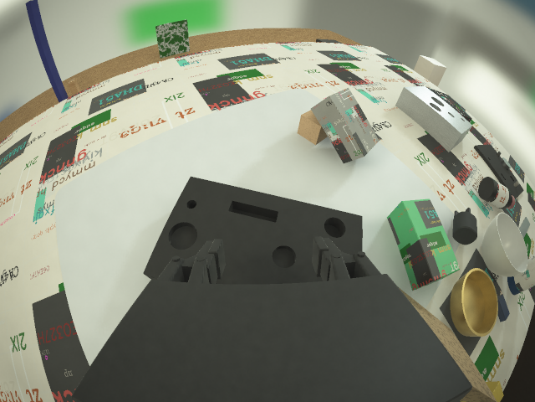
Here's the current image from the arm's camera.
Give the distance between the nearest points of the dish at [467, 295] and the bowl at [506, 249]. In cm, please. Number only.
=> 2.8
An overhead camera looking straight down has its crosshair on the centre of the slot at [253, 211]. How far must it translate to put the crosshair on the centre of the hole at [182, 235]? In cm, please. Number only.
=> 6.6
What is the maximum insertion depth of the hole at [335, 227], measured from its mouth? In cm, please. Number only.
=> 1.4
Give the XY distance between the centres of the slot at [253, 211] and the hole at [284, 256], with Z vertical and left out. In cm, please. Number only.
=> 4.9
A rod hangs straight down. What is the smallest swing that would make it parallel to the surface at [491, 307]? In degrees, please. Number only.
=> 10
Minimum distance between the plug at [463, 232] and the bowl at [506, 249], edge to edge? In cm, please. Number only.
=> 2.7
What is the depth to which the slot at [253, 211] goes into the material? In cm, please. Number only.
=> 1.4
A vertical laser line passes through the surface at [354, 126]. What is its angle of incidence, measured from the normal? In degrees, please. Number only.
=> 35
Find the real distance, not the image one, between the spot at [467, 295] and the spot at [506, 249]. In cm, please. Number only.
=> 15.1
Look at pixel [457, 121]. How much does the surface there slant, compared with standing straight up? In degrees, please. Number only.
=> 90
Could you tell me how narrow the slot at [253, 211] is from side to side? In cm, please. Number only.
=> 1.2
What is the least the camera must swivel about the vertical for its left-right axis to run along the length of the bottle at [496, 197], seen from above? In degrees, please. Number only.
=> 16
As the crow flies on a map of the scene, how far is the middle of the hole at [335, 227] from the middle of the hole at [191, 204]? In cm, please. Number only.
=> 13.2
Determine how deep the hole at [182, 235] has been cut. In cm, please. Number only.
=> 0.7
